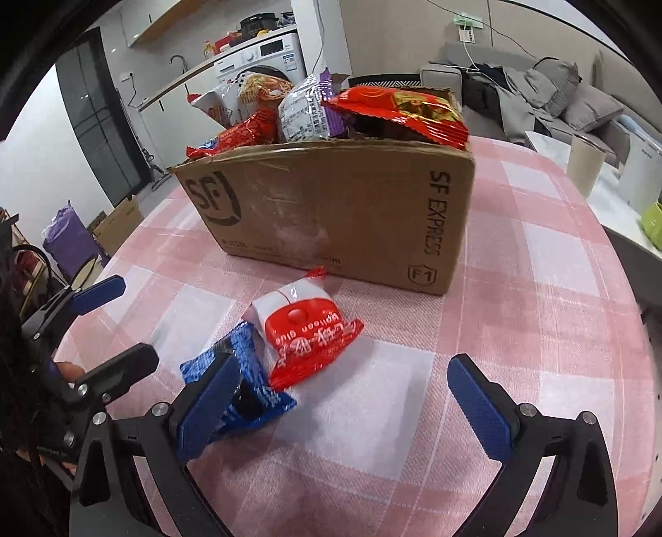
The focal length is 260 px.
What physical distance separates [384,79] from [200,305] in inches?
84.49

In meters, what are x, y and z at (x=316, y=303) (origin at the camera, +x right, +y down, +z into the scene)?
(-0.017, 0.011, 0.160)

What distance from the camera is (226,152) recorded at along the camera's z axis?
0.140 meters

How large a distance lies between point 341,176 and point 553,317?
0.190 meters

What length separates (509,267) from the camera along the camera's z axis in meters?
0.187

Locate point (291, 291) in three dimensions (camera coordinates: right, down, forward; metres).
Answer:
(-0.035, 0.003, 0.171)

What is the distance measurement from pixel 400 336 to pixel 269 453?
0.385ft

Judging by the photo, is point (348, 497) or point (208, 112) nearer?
point (348, 497)

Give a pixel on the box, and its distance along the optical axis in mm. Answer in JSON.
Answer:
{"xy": [340, 211], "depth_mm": 149}

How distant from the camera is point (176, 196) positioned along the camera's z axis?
40.4 centimetres

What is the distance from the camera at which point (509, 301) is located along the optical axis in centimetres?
16.8

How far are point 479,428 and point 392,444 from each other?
6.8 cm

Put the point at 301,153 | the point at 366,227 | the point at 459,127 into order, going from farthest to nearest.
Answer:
1. the point at 366,227
2. the point at 301,153
3. the point at 459,127

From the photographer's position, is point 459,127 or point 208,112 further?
point 208,112

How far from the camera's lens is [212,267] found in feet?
0.802

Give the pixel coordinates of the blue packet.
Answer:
(248,372)

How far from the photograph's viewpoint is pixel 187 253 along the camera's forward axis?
0.884ft

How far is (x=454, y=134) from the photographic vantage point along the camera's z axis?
10.0cm

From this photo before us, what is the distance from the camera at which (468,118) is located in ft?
3.396
